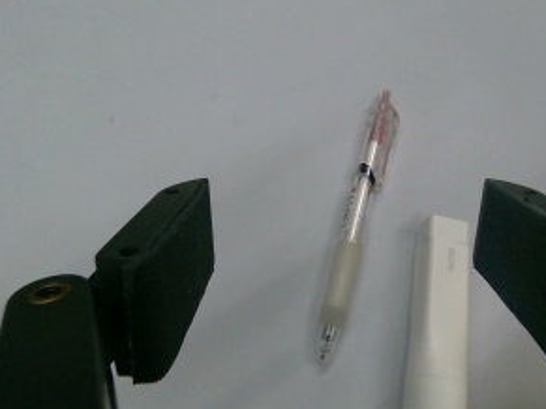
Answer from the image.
(1) What is the depth value of pixel [505, 378]? Tell me briefly.
Solution: About 16.8 centimetres from the camera.
(2) Is distance camera to pixel [70, 92] smaller than 53 centimetres? (yes/no)
Solution: yes
(3) Camera-to-pixel [485, 286] range? Tell me briefly.
Solution: Close to 18.5 centimetres.
(4) Pick the farther one: pixel [75, 143] or pixel [252, 329]. Tell me briefly.
Solution: Looks like pixel [75, 143].
(5) Depth-wise, pixel [188, 282] or pixel [334, 222]: which comes first? Answer in a sentence.
Solution: The nearer one is pixel [188, 282].
(6) How much distance lies between pixel [188, 282] and pixel [75, 143], point to point? Tell me briefly.
Solution: About 15.5 centimetres.
